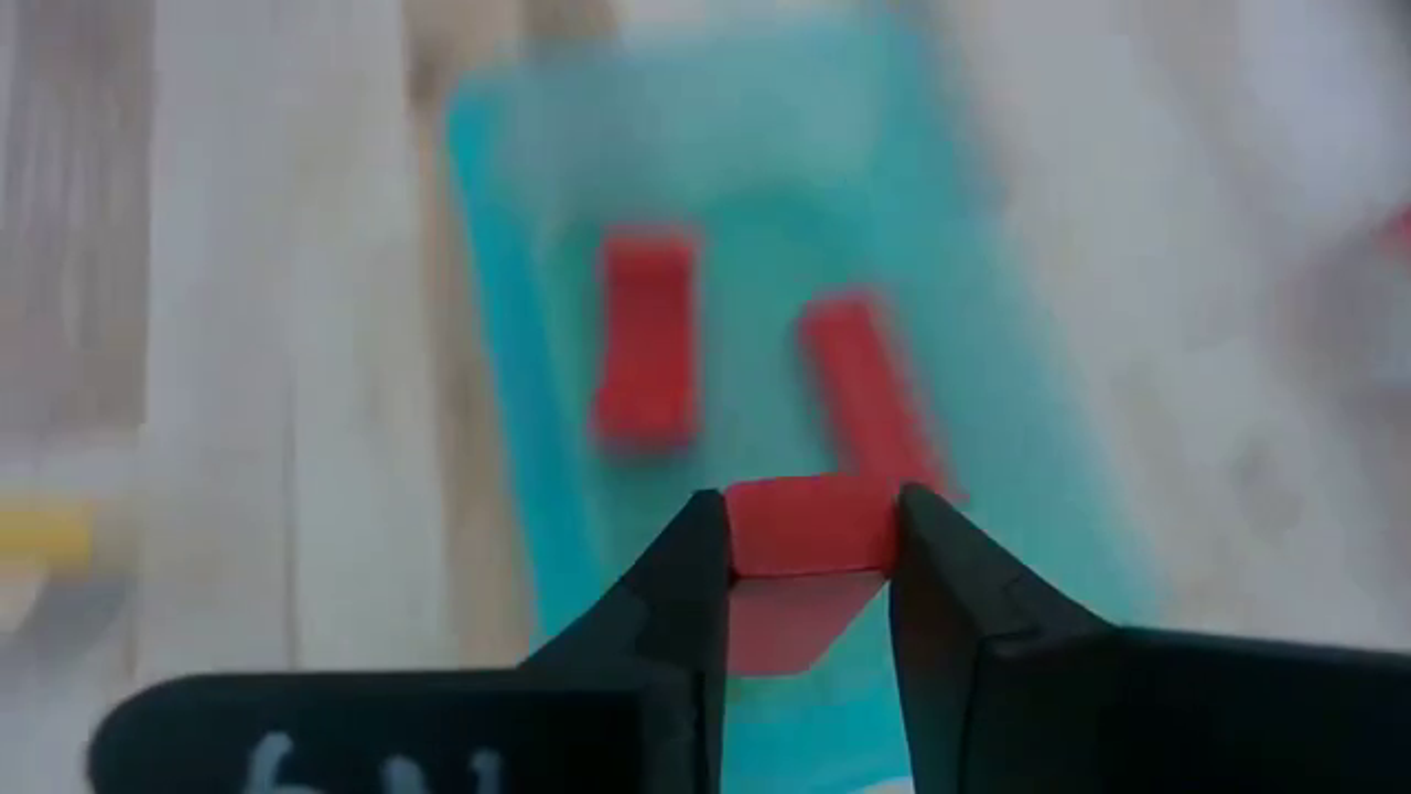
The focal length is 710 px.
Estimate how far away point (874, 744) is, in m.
0.200
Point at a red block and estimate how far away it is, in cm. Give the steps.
Position in the image: (644, 400)
Opposite edges: (644, 232), (644, 448)
Size in the image = 448 − 232 = 216 px
True size ≈ 6.3 cm
Depth = focal length × true size ÷ size in the image = 710 × 6.3 ÷ 216 = 20.7 cm
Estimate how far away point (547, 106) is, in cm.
25.4
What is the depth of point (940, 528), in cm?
8.6
